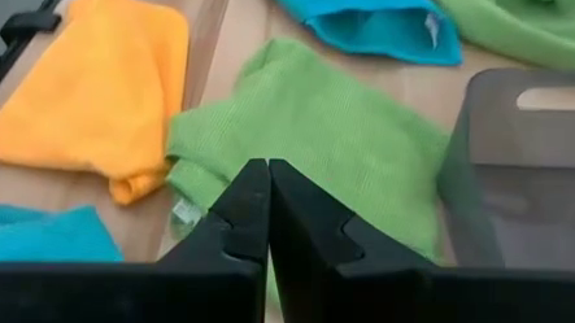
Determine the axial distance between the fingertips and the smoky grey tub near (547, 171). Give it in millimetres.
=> That'd be 147 millimetres.
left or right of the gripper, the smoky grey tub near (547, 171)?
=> Right, judging by the image.
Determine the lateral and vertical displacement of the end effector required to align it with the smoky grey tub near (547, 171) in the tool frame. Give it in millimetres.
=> It's 198 millimetres to the right and 85 millimetres down in the gripper's frame.
